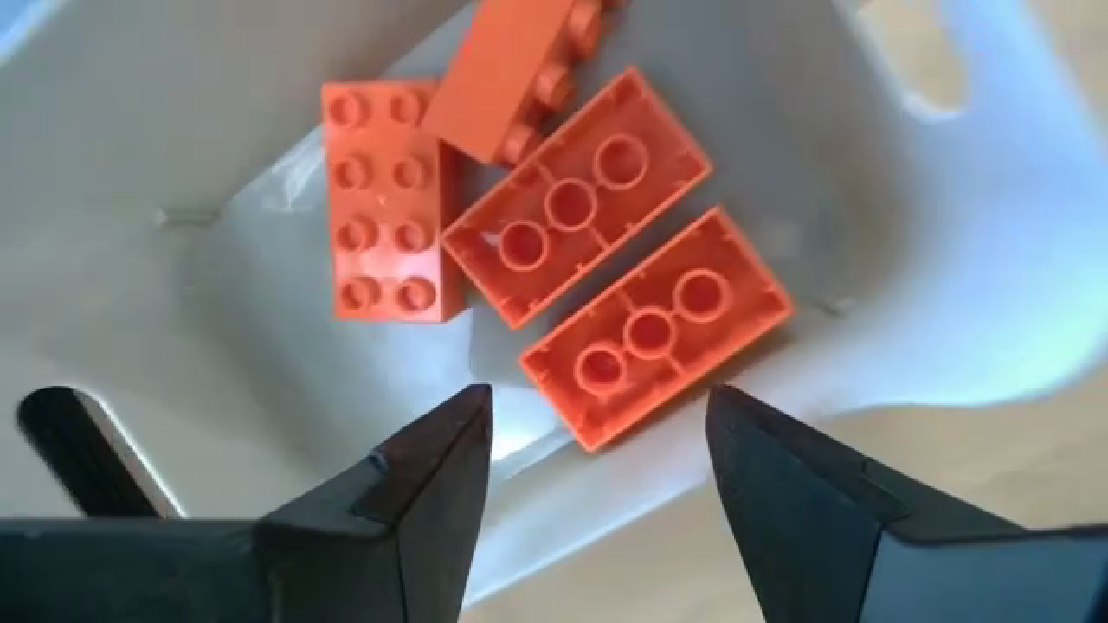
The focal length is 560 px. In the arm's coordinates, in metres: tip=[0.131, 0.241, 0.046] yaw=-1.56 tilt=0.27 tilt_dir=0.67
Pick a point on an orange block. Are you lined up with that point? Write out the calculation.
Orange block: pixel (698, 301)
Going straight down, the gripper lands at: (622, 369)
Error right in the image ≈ 0.019 m
Error up in the image ≈ 0.019 m
Image right, in the arm's axes = (cos(yaw), sin(yaw)) = (cos(-1.56), sin(-1.56)) = (0.011, -1.000)
Image up, in the arm's axes = (-sin(yaw), cos(yaw)) = (1.000, 0.011)
Move = error right × image right + error up × image up = 0.019 × (0.011, -1.000) + 0.019 × (1.000, 0.011) = (0.019, -0.019) m
Target = tip + move = (0.131, 0.241) + (0.019, -0.019) = (0.150, 0.222) m
Distance to move = √(0.019² + (-0.019)²) = 0.027 m
Lined up (within 0.02 m)? 0.027 ≥ 0.02, so no
